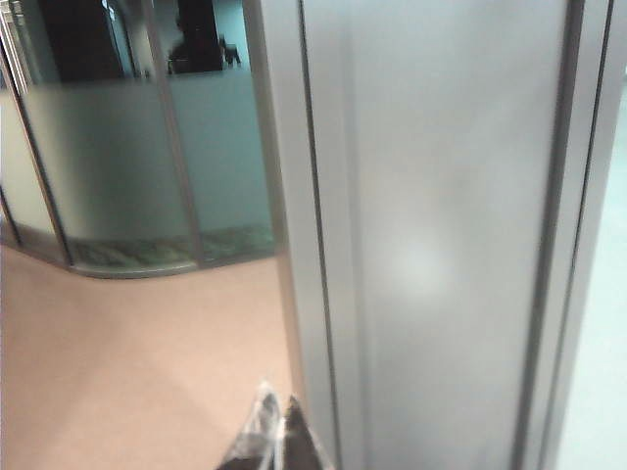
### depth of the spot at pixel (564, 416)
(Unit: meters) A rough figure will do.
0.55m

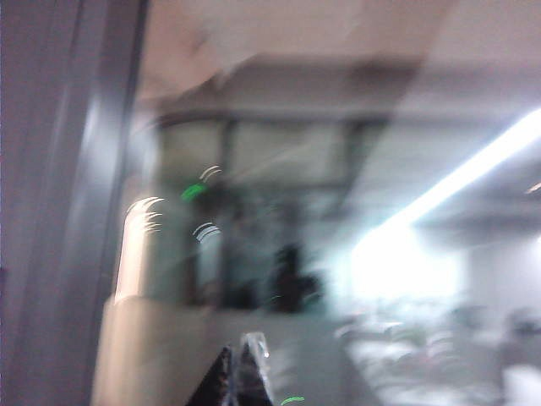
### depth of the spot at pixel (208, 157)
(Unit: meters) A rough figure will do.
2.91m

